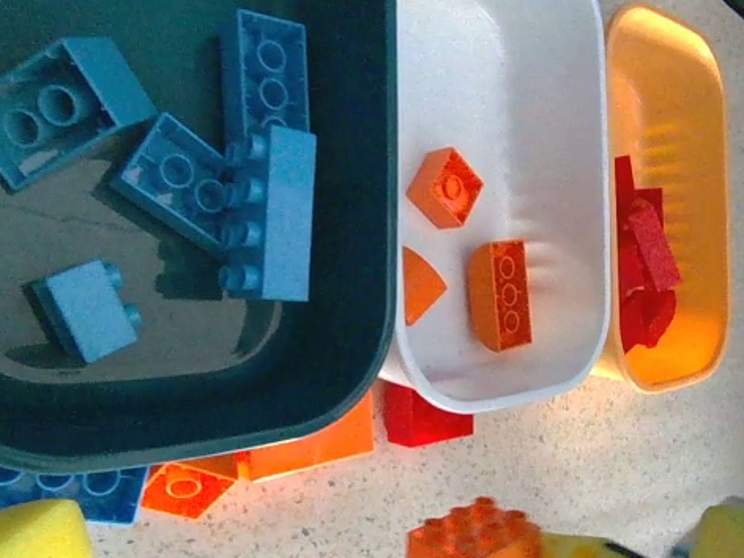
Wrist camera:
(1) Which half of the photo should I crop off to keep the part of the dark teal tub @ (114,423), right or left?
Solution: right
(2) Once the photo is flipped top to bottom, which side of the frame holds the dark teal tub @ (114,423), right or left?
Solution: left
